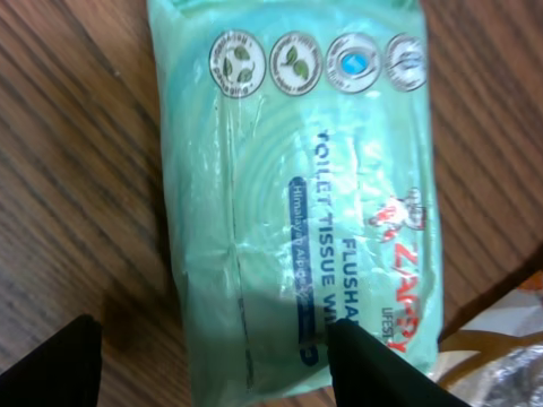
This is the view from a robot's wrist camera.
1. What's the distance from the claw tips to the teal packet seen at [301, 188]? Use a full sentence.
From the fingertips, the distance to the teal packet seen at [301, 188] comes to 43 mm.
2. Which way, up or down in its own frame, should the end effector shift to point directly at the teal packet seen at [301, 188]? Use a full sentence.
In the gripper frame, the vertical direction toward the teal packet seen at [301, 188] is up.
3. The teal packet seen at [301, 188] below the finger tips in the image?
No.
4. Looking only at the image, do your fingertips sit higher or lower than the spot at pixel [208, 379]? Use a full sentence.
In the image, the fingertips appear higher than the spot at pixel [208, 379].
